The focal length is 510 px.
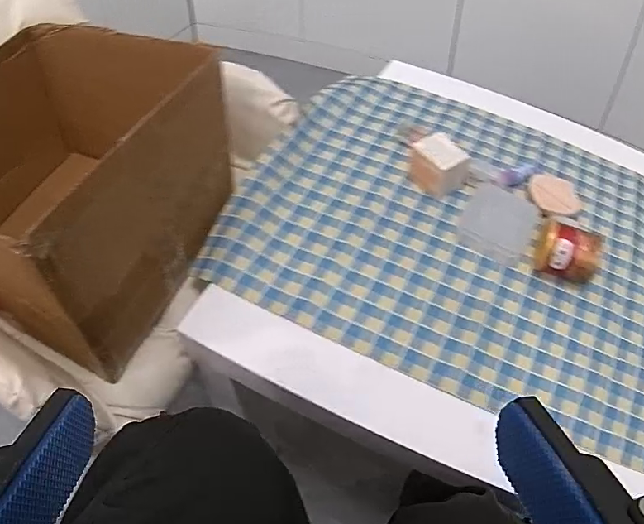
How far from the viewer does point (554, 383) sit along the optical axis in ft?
1.447

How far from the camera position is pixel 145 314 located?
0.498 meters

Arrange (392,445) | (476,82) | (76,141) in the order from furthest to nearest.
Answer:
(476,82), (76,141), (392,445)

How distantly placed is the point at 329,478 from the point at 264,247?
0.503m

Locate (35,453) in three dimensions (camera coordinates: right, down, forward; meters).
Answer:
(-0.053, 0.036, 0.080)

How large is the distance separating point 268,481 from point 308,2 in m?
1.408

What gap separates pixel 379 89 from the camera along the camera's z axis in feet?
2.325

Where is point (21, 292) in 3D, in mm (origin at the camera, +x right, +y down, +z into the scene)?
(-259, 28, 388)

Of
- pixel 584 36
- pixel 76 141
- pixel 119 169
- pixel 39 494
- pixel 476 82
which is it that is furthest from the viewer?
pixel 476 82

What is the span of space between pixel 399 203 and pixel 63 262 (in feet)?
1.205

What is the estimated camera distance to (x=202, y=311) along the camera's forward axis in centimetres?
48.7

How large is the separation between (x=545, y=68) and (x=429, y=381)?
1.123m

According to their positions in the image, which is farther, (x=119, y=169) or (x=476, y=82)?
(x=476, y=82)

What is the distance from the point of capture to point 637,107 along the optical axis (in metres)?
1.162

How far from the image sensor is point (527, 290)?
0.505 metres

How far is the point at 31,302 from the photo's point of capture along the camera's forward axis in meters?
0.397

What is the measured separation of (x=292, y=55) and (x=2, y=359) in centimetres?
142.5

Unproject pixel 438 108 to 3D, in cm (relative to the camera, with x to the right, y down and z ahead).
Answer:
(16.6, -21.5, 68.6)

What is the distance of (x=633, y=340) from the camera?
1.527ft

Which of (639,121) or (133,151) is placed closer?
(133,151)

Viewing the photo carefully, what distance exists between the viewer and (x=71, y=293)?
0.372 m

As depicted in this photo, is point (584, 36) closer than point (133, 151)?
No

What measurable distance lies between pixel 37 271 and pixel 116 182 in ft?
0.318
